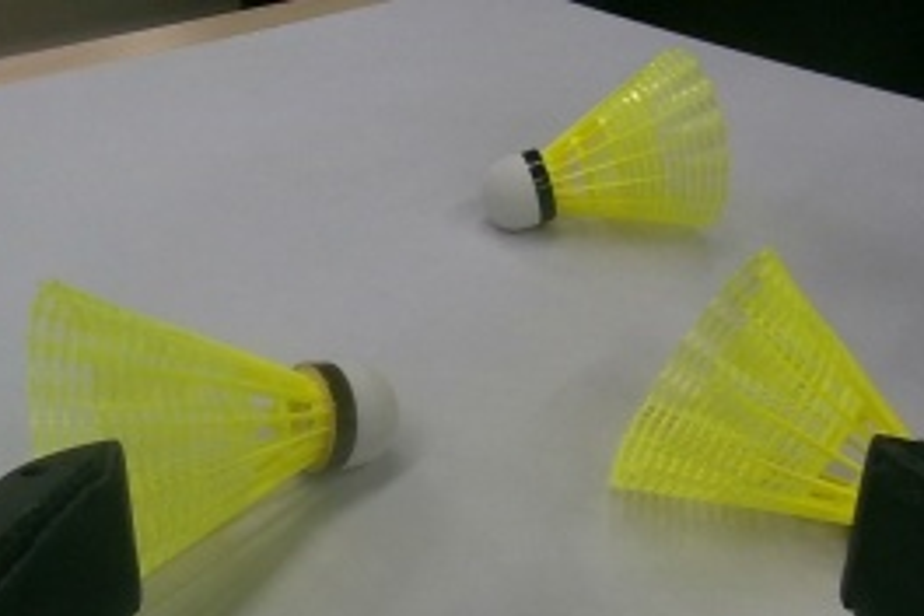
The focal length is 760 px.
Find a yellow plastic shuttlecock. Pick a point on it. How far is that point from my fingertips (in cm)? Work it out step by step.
Where the fingertips would meet: pixel (478, 470), depth: about 11.4 cm
Yellow plastic shuttlecock: pixel (229, 421), depth: about 15.8 cm
Ahead = object depth - fingertip depth = 15.8 - 11.4 = 4.4 cm
Right of the fingertips: about -4.8 cm
Down from the fingertips: about -0.7 cm
Distance = sqrt(ahead^2 + right^2 + down^2) = sqrt(4.4^2 + (-4.8)^2 + (-0.7)^2) = 6.5 cm
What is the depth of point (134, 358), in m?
0.15
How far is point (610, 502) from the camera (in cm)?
19.2
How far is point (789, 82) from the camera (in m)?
0.42
